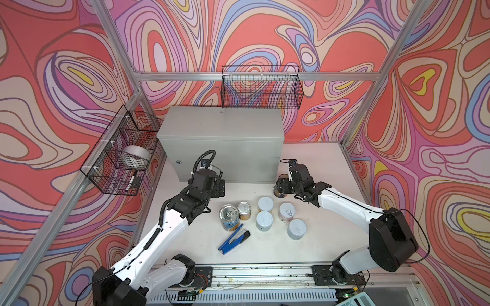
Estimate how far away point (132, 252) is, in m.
0.425
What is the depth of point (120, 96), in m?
0.840
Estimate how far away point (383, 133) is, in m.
0.924
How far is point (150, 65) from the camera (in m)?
0.899
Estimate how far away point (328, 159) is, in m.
1.163
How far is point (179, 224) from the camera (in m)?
0.486
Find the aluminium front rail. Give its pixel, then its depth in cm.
(234, 285), 73.4 cm
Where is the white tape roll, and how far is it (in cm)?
(132, 156), 70.4 cm
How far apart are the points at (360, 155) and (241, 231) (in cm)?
84.0
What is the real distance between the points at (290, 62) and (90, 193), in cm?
100.9
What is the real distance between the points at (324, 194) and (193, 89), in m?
0.831
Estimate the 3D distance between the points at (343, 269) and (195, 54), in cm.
107.0
